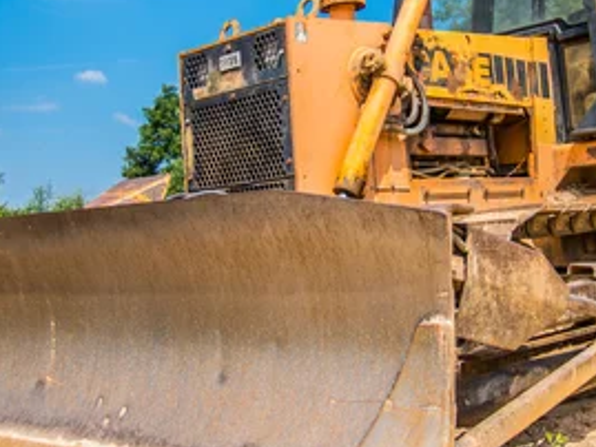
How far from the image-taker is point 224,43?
4310mm

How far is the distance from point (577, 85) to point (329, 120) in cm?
172

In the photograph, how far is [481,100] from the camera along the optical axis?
4566 millimetres

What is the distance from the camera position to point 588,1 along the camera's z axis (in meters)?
4.84

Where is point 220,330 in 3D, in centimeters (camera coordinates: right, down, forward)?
(-29, 41, 370)

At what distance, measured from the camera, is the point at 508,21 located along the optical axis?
17.3 ft

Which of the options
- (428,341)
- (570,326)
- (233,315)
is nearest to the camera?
(428,341)

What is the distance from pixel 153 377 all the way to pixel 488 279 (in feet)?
4.77

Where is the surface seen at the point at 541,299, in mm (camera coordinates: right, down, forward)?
(878, 275, 3371)

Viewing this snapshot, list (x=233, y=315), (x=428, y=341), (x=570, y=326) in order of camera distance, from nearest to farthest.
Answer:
(x=428, y=341)
(x=233, y=315)
(x=570, y=326)

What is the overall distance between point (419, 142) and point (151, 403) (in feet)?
5.50

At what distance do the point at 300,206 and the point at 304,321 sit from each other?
0.43m

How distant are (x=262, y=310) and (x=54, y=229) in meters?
1.23

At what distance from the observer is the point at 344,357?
3.27 metres

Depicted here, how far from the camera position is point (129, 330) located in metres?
4.05

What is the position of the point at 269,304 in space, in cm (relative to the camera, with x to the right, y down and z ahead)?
(-10, 30, 354)

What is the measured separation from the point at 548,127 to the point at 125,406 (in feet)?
8.34

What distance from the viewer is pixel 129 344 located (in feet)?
13.3

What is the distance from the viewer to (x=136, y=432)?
3744mm

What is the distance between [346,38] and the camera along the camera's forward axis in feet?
13.5

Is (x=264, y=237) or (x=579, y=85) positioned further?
(x=579, y=85)

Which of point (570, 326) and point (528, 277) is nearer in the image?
point (528, 277)
